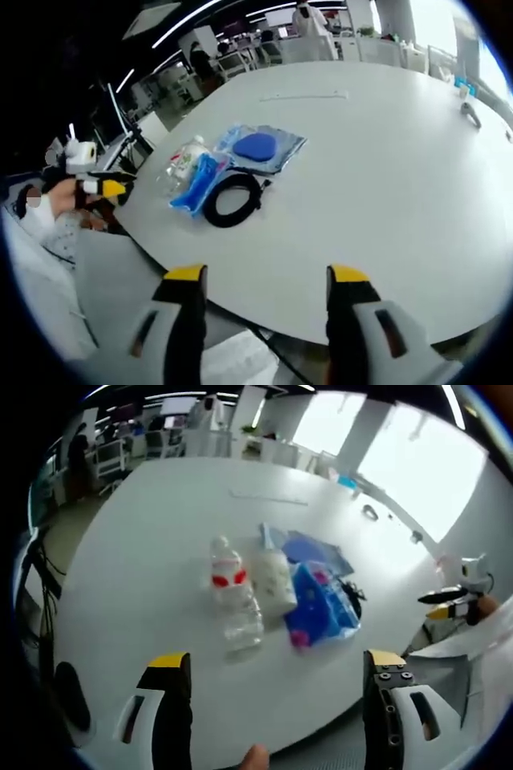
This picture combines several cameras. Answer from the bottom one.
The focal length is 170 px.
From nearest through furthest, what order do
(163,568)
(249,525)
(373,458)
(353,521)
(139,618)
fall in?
(139,618) < (163,568) < (249,525) < (353,521) < (373,458)

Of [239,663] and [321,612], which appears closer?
[239,663]

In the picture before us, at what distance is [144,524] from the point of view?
0.959ft

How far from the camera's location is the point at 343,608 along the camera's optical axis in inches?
10.07

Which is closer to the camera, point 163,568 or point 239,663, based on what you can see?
point 239,663

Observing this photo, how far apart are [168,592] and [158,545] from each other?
117 mm

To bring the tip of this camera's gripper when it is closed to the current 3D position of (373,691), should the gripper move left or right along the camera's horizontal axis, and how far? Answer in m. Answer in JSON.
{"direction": "right", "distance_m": 0.055}

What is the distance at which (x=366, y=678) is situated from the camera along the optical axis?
7.9 centimetres

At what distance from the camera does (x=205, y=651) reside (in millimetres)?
192

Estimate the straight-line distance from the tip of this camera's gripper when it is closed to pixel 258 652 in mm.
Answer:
101

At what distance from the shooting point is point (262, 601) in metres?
0.219

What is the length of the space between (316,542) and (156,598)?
36.3cm

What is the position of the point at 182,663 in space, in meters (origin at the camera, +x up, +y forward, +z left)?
(-0.049, 0.084, 0.054)

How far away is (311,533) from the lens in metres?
0.455

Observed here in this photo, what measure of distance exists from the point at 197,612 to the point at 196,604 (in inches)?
0.47

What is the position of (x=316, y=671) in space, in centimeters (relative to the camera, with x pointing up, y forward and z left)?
(-13.1, 21.6, -6.6)

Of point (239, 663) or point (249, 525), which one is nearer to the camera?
point (239, 663)

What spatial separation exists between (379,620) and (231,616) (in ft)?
1.038

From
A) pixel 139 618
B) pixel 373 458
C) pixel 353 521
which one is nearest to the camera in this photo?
pixel 139 618

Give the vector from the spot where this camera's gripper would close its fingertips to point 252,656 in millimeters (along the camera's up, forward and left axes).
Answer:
(-48, 83, 23)

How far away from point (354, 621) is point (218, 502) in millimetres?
434

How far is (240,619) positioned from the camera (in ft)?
0.757

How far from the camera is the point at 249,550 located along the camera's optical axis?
0.332 meters

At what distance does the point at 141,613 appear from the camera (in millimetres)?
187

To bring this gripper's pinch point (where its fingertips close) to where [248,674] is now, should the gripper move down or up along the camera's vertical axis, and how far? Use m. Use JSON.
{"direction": "down", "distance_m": 0.066}

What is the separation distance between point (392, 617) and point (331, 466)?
197.1 cm

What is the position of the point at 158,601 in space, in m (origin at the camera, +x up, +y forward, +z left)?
(-0.030, 0.209, 0.166)
